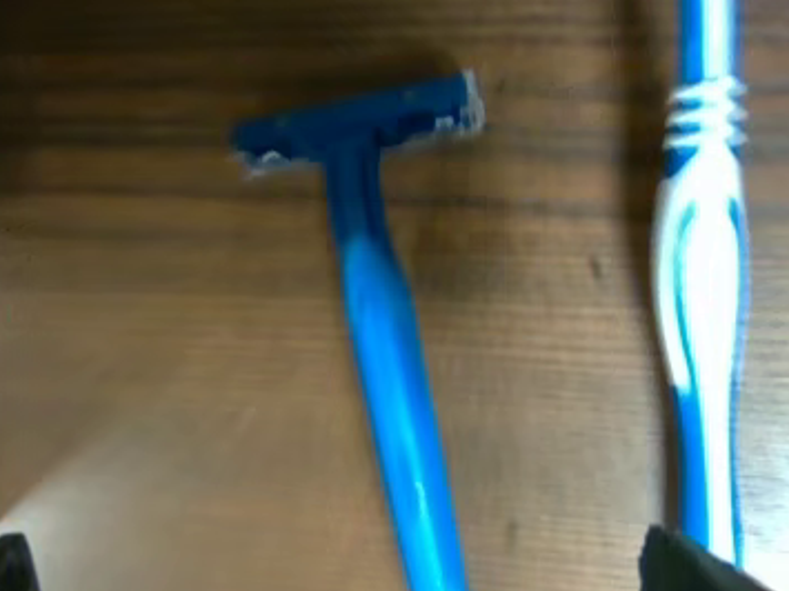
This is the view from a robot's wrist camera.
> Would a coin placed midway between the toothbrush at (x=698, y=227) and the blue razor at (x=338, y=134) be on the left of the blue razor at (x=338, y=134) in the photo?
no
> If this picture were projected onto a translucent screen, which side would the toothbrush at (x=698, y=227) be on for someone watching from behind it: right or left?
left
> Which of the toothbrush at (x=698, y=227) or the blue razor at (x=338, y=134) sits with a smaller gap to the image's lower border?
the toothbrush
